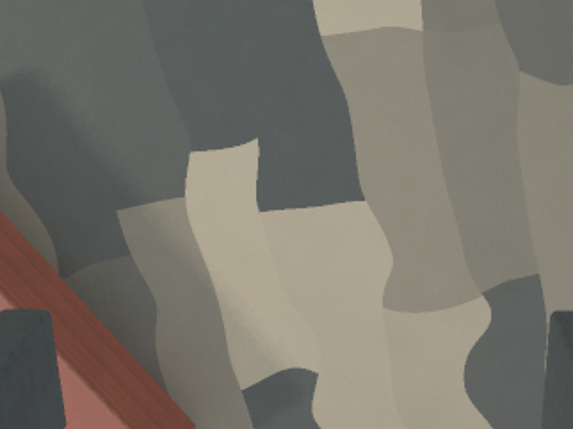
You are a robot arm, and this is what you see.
Looking through the camera, the spot at pixel [251, 177] is about 21 cm away.
Looking through the camera, the spot at pixel [217, 321] is about 23 cm away.
Looking through the camera, the spot at pixel [527, 52] is about 19 cm away.
Looking through the camera, the spot at pixel [408, 79] is about 20 cm away.
